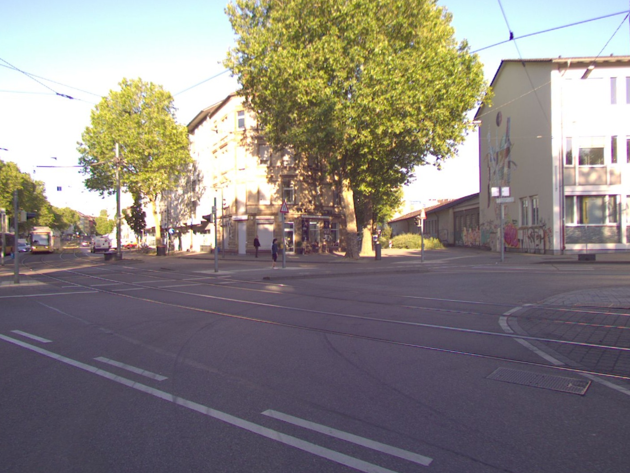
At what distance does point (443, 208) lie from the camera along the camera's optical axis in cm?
5720

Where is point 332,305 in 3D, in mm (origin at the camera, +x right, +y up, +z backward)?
(385, -1533, -10315)

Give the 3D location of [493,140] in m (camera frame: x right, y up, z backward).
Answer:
(15.43, 8.10, -39.59)

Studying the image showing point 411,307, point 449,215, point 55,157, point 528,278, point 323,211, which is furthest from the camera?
point 449,215

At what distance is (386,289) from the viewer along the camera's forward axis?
13.9 metres

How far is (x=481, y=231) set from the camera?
4303 cm

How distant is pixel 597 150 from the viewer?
35.5m

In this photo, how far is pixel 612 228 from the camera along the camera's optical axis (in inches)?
1167

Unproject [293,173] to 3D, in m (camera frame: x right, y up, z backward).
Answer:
(-2.07, 5.76, -42.03)

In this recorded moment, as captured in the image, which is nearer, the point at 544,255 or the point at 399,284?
the point at 399,284

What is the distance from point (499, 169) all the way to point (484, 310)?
1257 inches

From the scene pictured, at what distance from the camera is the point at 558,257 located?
2783 centimetres

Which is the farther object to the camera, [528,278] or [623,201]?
[623,201]

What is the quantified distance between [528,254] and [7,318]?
31.8 m

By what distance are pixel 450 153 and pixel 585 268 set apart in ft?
59.9

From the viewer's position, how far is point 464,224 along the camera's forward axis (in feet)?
163

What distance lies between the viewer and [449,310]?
952 centimetres

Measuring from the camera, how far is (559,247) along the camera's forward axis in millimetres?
29548

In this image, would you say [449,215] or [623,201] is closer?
[623,201]

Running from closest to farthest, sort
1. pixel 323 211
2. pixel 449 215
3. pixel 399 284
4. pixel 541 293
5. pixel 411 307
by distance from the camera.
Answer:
1. pixel 411 307
2. pixel 541 293
3. pixel 399 284
4. pixel 323 211
5. pixel 449 215

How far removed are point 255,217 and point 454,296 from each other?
3150 centimetres

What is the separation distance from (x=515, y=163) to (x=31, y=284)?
108 feet

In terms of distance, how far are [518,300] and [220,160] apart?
3890cm
